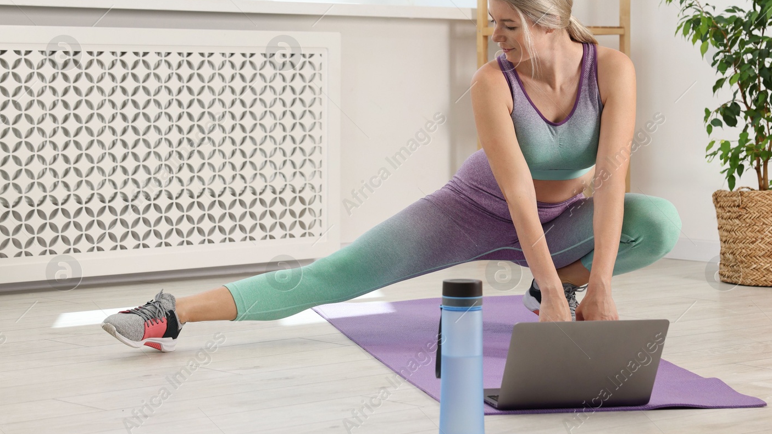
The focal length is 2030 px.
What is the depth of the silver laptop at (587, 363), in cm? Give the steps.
Endpoints: (484, 389), (654, 384)
True size ~ 33.0 cm
Size in pixels = sqrt((654 - 484)**2 + (389 - 384)**2) = 170 px
Distance = focal length * true size / size in pixels = 2030 * 33.0 / 170 = 394.1 cm
